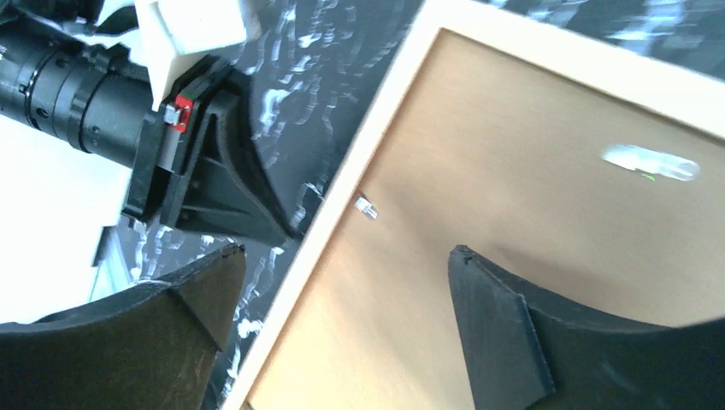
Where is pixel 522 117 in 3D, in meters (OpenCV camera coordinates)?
(0.073, -0.042, 0.168)

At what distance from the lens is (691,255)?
12.9 centimetres

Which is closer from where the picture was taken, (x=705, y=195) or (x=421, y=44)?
(x=705, y=195)

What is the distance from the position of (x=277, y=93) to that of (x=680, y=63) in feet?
0.847

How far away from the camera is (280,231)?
0.861 ft

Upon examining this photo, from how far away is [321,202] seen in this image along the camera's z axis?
0.874 ft

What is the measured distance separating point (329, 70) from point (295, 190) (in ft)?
0.304

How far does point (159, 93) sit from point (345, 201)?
0.382 feet

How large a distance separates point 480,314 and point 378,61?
0.180 m

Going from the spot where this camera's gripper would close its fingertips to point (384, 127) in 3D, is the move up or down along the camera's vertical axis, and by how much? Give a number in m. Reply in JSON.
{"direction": "up", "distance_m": 0.065}

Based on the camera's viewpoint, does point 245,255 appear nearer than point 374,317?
No

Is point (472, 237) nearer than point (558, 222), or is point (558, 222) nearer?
point (558, 222)

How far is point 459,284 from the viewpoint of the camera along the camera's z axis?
5.26 inches

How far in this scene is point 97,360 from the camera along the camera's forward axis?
0.066 metres

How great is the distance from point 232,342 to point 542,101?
31.5cm

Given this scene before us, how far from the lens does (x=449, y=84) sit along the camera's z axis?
19.4 centimetres

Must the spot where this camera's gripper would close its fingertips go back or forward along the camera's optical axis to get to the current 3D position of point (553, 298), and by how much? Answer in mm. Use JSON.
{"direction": "back", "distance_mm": 61}

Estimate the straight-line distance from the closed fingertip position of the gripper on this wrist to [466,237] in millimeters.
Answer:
69

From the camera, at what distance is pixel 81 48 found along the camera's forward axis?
19.7 centimetres

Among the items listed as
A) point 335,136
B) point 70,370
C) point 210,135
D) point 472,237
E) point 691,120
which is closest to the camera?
point 70,370

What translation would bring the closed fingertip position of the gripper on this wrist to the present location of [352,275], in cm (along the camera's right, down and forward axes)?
(0.1, 2.4, 8.4)

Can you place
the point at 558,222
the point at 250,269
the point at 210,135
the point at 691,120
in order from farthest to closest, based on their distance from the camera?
the point at 250,269
the point at 210,135
the point at 558,222
the point at 691,120

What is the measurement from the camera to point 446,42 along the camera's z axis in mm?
195

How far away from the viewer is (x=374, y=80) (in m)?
0.239

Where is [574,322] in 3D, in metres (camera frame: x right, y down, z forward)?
(0.040, 0.021, 0.069)

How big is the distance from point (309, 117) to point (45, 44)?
0.503 feet

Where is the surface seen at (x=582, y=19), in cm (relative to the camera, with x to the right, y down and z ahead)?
(9.6, -8.3, 16.0)
